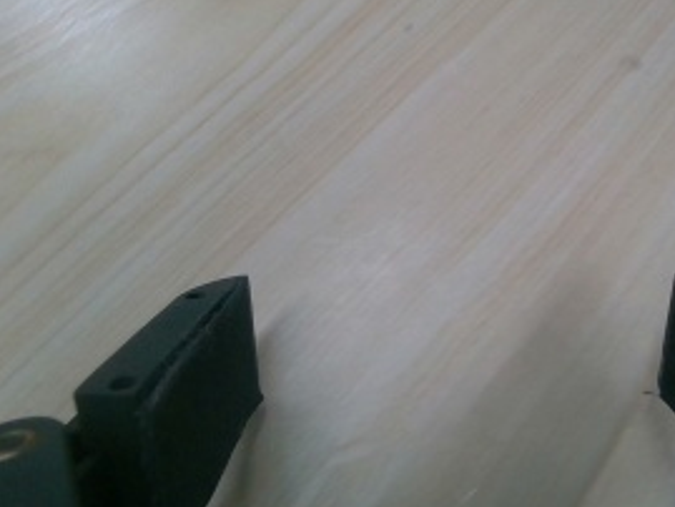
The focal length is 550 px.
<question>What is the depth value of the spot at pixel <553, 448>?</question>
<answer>9.9 centimetres</answer>
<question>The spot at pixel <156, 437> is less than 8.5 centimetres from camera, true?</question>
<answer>yes</answer>
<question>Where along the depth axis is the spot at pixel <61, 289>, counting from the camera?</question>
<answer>11.8 centimetres</answer>
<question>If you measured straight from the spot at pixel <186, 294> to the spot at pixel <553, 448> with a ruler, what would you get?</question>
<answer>7.2 centimetres</answer>
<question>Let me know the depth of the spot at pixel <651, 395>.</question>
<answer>10.3 centimetres</answer>
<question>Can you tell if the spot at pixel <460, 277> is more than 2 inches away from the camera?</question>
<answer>yes</answer>
